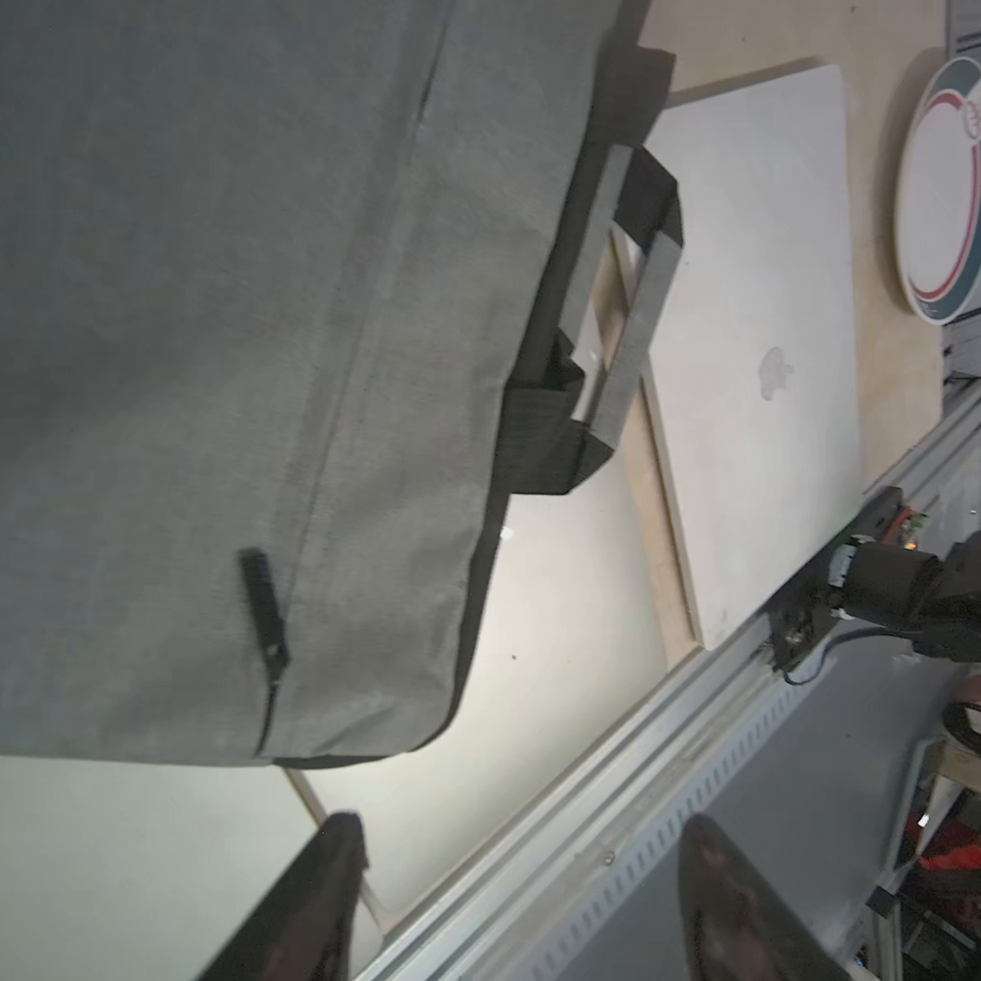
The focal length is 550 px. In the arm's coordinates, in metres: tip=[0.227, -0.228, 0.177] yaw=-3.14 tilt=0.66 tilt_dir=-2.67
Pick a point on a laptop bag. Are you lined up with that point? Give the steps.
Laptop bag: at (41, 339)
Where the gripper would land if lowered vertically: (311, 613)
Error right in the picture ≈ -0.061 m
Error up in the picture ≈ 0.080 m
Picture right, in the arm's axes = (cos(yaw), sin(yaw)) = (cos(-3.14), sin(-3.14)) = (-1.000, -0.002)
Picture up, in the arm's axes = (-sin(yaw), cos(yaw)) = (0.002, -1.000)
Move = error right * picture right + error up * picture up = -0.061 * (-1.000, -0.002) + 0.080 * (0.002, -1.000) = (0.061, -0.080) m
New position = tip + move = (0.227, -0.228) + (0.061, -0.080) = (0.288, -0.308) m
Distance to move = sqrt(0.061^2 + (-0.080)^2) = 0.101 m
Lined up (within 0.02 m)? 0.101 >= 0.02, so no
